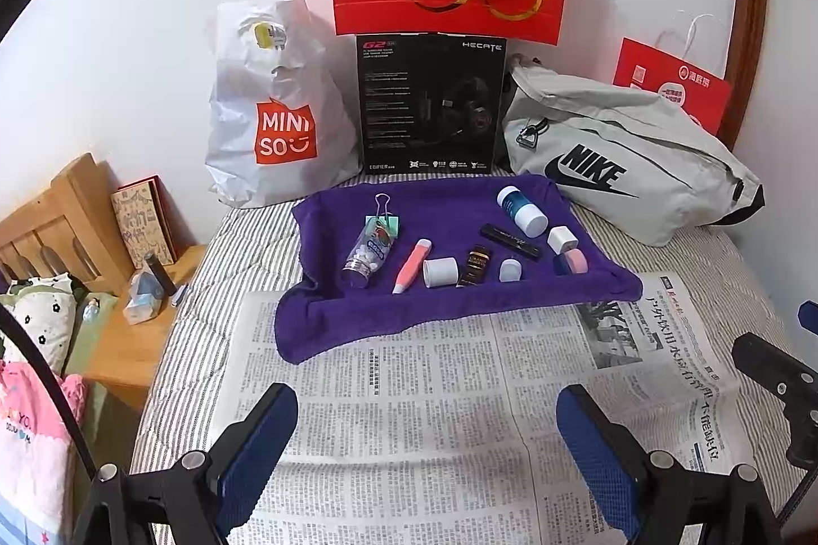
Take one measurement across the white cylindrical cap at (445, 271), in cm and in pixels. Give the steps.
Real span ≈ 3.5 cm
Endpoints: (424, 274), (458, 270)
Apparent span = √((458 − 424)² + (274 − 270)²) = 34 px
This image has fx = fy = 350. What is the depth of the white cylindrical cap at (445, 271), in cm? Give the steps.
Depth = focal length × real span / apparent span = 350 × 3.5 / 34 = 36.0 cm
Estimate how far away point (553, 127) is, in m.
0.46
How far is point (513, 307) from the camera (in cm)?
35.0
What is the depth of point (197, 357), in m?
0.31
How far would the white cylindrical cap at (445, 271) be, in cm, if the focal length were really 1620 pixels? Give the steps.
Depth = focal length × real span / apparent span = 1620 × 3.5 / 34 = 166.8 cm
